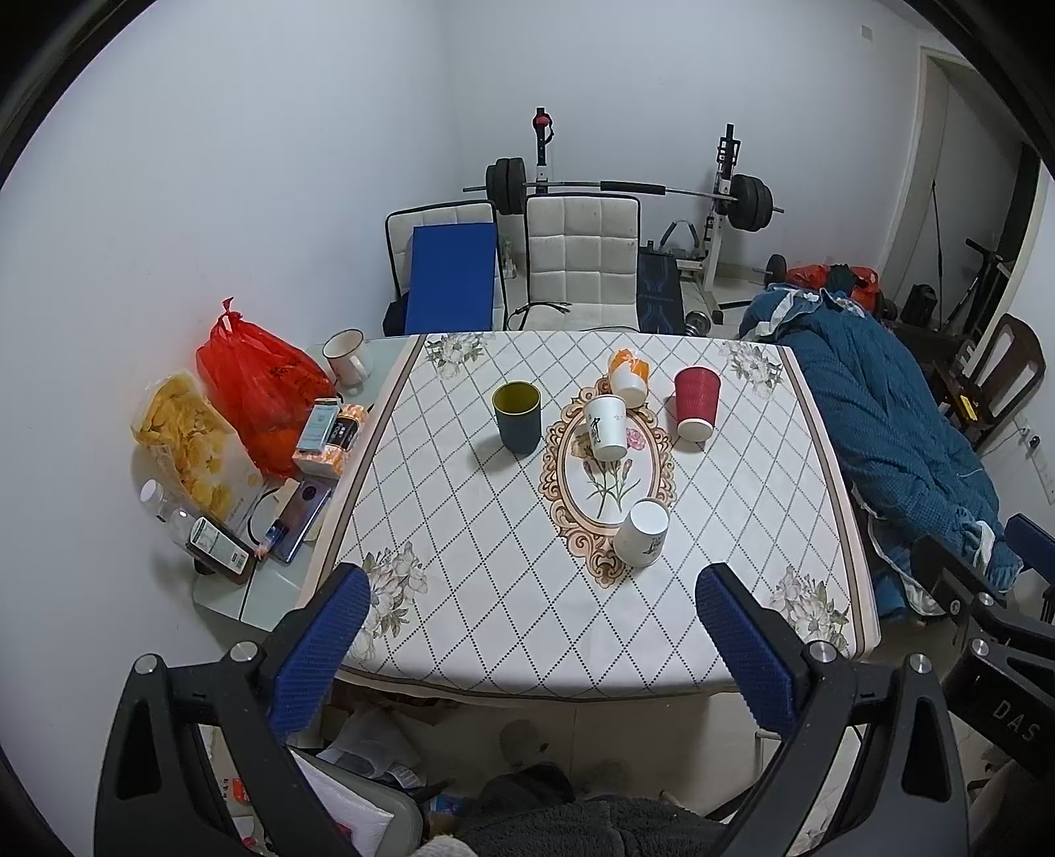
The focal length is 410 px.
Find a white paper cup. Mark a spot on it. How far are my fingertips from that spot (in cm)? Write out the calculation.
Where the fingertips would meet: pixel (528, 552), depth: about 13.1 cm
White paper cup: pixel (605, 427), depth: about 62.5 cm
Forward = object depth - fingertip depth = 62.5 - 13.1 = 49.4 cm
Right of the fingertips: about 11.9 cm
Down from the fingertips: about -6.6 cm
Straight-line distance = sqrt(forward^2 + right^2 + down^2) = sqrt(49.4^2 + 11.9^2 + (-6.6)^2) = 51.2 cm
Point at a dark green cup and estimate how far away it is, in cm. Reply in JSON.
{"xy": [518, 417], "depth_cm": 59.2}
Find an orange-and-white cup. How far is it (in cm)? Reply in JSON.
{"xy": [628, 378], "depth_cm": 67.8}
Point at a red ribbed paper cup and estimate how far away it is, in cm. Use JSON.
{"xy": [694, 403], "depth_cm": 64.0}
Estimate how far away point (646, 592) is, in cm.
51.8
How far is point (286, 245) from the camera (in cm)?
76.8
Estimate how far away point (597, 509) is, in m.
0.604
